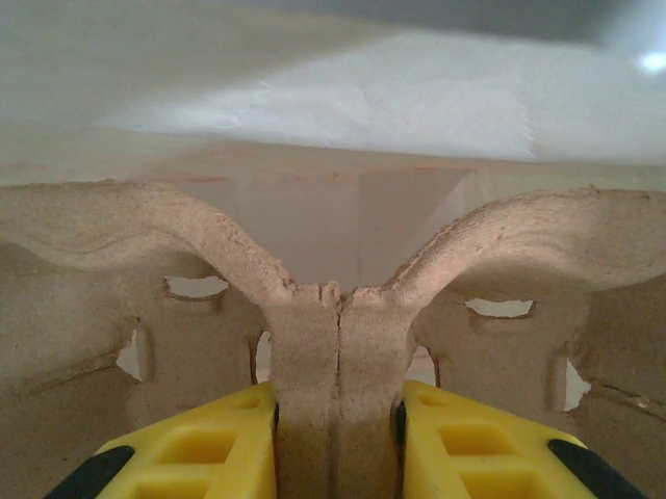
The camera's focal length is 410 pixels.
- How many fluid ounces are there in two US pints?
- Two US pints equal 32 US fluid ounces.
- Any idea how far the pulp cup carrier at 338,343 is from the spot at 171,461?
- 3.2 centimetres
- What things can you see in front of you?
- I can see a brown molded pulp piece with cut-out slots, two yellow gripper fingers with black parts, and a pale, shiny surface across the top.
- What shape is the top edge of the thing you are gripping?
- It curves down from both sides into a low dip in the middle.
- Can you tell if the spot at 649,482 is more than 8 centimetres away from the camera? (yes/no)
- Yes
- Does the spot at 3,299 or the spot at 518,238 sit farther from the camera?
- The spot at 3,299
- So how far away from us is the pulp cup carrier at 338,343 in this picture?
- 7.1 centimetres
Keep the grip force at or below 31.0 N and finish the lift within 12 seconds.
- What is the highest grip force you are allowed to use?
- 31.0 N
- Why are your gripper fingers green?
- They aren't green; they're yellow.
